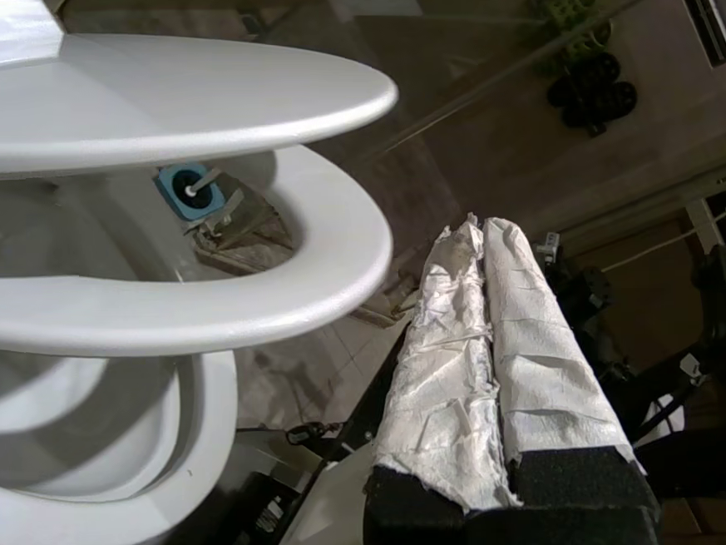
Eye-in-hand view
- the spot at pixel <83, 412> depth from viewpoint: 686 mm
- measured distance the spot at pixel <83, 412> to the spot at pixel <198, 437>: 159 mm
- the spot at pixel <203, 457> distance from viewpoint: 623 mm
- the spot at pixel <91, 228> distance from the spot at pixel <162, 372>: 196 mm
